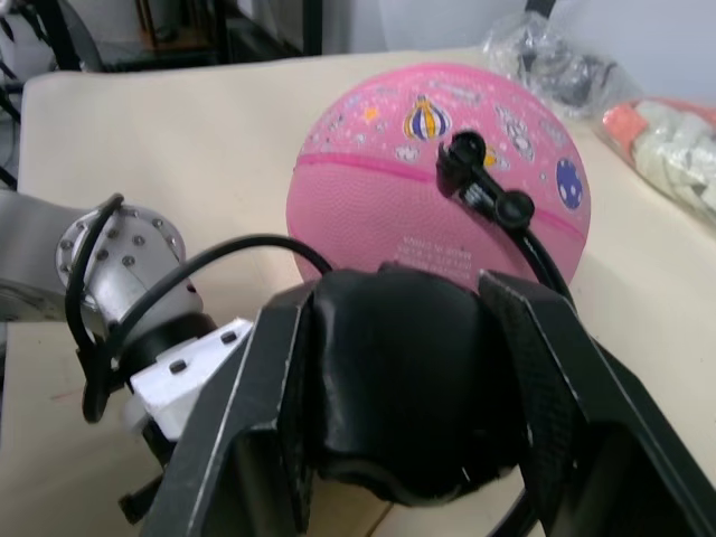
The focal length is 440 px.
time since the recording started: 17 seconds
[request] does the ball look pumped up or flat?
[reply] it looks pumped up and round.
[request] Let me check the distance from the spot at pixel (63,278) to the point at pixel (406,380). (Unit: metres) A rough figure will do.
[reply] 0.20 m
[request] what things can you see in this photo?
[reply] there's a ball, some clear plastic bags, black cables, a metal robot arm and a black gripper over a pale table.
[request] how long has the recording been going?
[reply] 17 seconds
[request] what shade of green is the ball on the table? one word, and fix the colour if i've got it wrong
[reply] pink
[request] Given 0.1 m, is the spot at pixel (349,92) nearer the camera than that? (yes/no)
[reply] No
